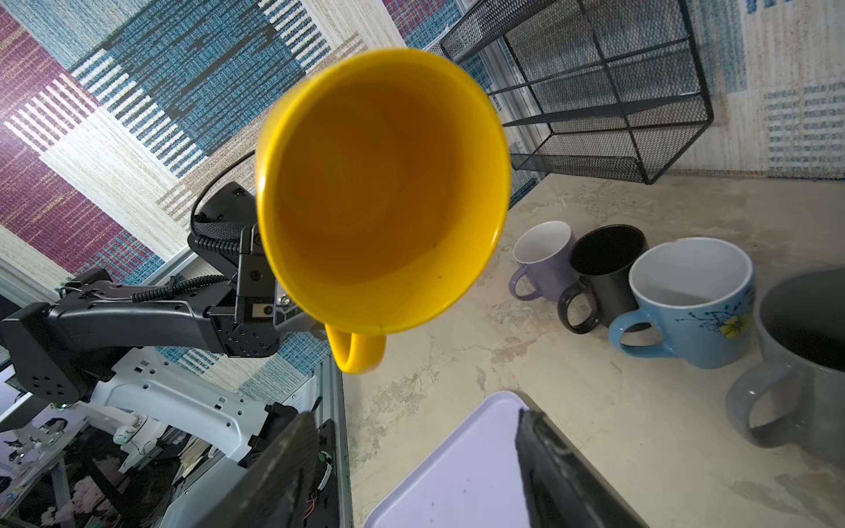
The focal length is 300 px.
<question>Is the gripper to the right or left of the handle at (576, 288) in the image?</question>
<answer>left</answer>
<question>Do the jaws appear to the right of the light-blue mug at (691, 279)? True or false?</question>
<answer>False</answer>
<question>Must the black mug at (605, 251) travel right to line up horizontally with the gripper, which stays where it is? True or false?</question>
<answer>False</answer>
